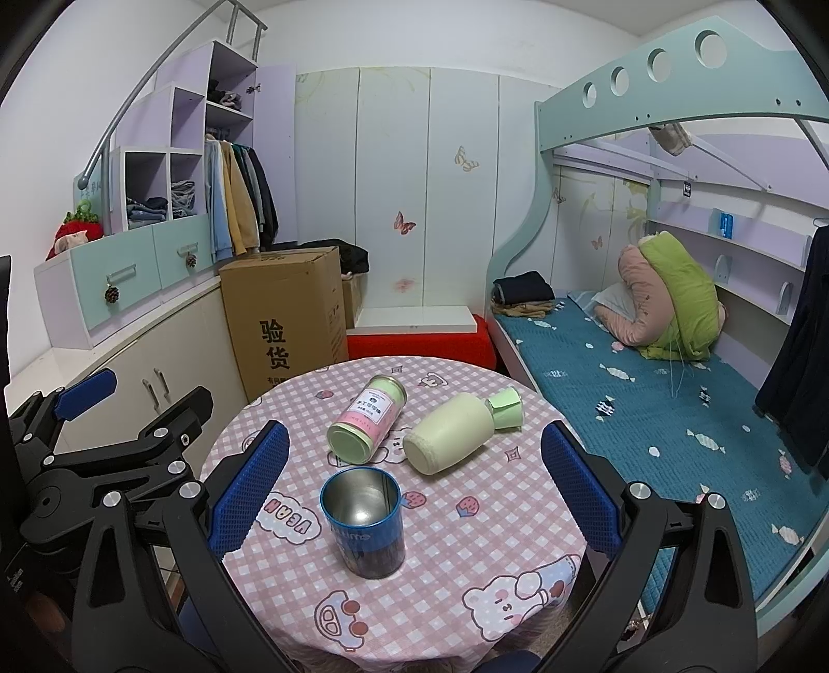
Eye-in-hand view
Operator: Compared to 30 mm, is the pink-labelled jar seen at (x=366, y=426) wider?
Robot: yes
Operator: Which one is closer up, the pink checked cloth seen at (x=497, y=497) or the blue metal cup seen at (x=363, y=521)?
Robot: the blue metal cup
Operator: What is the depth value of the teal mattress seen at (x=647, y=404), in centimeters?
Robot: approx. 92.4 cm
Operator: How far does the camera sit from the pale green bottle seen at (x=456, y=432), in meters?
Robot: approx. 0.387 m
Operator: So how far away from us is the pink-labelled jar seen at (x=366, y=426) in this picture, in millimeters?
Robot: approx. 402 mm
